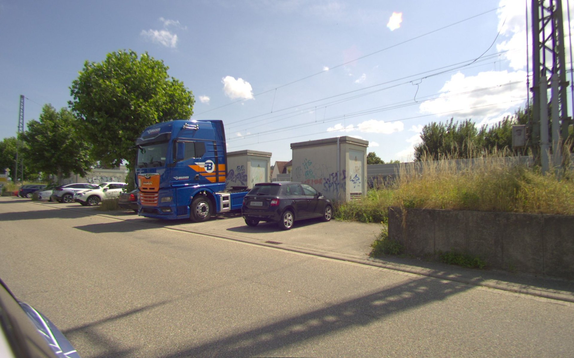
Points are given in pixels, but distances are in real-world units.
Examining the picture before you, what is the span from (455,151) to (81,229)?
1110 inches

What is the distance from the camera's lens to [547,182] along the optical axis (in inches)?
186

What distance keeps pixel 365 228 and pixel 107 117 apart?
1359 centimetres

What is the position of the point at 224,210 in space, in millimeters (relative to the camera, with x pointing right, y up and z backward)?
(-2318, -1268, -11904)

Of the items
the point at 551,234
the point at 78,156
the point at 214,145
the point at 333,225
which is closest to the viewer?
the point at 551,234

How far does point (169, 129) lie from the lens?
404 inches

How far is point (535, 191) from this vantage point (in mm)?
4746

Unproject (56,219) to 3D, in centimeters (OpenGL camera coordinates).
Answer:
(-963, -171, -1269)

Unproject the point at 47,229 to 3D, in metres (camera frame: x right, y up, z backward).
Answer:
(-7.68, -1.63, -9.76)

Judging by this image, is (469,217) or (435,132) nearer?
(469,217)

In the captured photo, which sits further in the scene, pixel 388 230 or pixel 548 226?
pixel 388 230

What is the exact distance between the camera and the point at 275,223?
9.16 metres

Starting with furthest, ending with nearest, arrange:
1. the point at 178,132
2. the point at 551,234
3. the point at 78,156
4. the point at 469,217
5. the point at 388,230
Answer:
the point at 78,156 > the point at 178,132 > the point at 388,230 > the point at 469,217 > the point at 551,234

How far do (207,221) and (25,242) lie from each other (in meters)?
5.17

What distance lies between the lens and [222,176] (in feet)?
38.8

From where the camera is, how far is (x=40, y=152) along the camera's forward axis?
87.1ft

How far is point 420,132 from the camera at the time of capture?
3120cm

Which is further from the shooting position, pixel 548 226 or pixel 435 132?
pixel 435 132

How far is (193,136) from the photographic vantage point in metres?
10.9

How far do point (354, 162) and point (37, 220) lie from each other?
13.5 meters

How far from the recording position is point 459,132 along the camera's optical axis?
89.3ft

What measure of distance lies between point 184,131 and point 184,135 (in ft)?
0.49

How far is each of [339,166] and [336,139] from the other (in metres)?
1.11
